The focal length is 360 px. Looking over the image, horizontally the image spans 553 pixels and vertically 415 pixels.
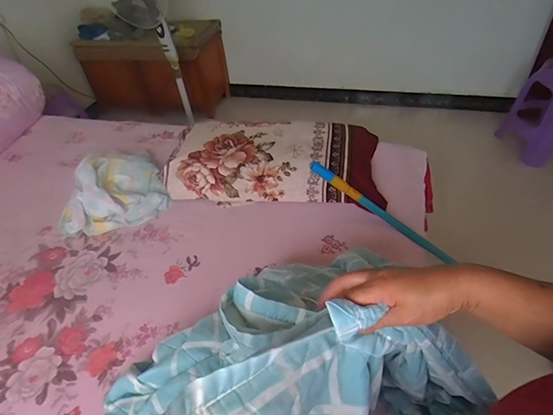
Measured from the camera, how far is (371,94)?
234.3 centimetres

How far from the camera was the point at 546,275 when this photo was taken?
2301 mm

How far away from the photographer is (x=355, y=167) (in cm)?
106.6

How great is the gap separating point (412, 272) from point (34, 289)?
0.951 meters

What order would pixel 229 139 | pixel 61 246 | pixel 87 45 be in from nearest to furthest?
1. pixel 61 246
2. pixel 229 139
3. pixel 87 45

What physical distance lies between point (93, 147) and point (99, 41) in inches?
41.55

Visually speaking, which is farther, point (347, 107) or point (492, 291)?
point (347, 107)

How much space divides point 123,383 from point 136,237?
44.0 cm

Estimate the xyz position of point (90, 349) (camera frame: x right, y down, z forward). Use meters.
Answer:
(-0.413, 0.313, 0.805)

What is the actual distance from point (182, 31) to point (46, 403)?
1.939 meters

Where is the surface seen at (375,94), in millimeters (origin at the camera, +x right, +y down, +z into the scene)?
(638, -727, 2335)

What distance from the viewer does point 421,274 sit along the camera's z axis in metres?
0.365

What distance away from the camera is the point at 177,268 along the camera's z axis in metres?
0.944

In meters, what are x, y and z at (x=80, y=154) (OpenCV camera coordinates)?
(-0.731, -0.199, 1.358)

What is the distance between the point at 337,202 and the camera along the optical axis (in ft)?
3.439

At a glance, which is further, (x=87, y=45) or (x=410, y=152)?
(x=87, y=45)

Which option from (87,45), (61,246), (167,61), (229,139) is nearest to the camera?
(61,246)

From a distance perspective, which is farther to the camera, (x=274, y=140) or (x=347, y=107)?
(x=347, y=107)

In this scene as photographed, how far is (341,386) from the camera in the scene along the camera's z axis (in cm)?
40.1

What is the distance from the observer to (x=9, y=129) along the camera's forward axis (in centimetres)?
134.8

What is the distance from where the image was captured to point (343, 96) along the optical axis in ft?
8.025

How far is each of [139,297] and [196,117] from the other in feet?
5.052

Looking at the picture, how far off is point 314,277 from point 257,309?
248 millimetres
